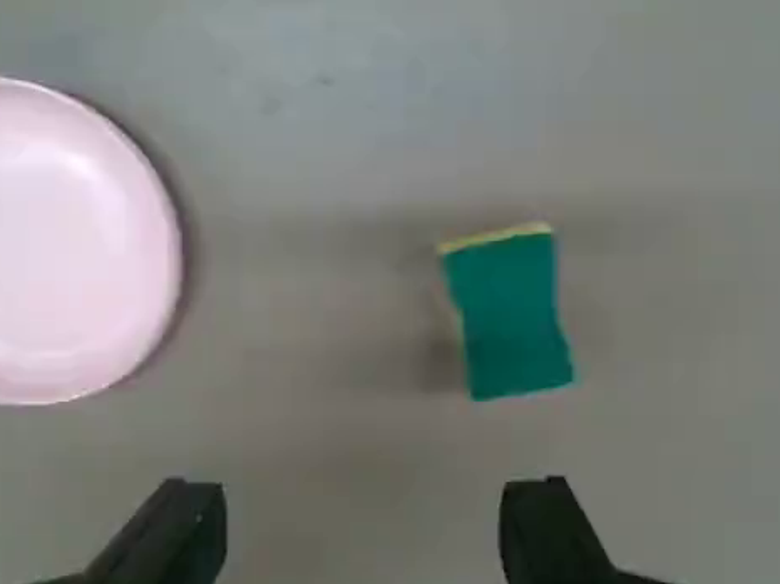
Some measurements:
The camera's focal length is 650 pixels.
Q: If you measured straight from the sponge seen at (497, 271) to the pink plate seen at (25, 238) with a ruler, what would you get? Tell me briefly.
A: The distance is about 296 mm.
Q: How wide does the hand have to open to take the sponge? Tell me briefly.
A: I'd say 60 mm.
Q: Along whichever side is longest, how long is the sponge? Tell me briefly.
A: Roughly 102 mm at its longest.
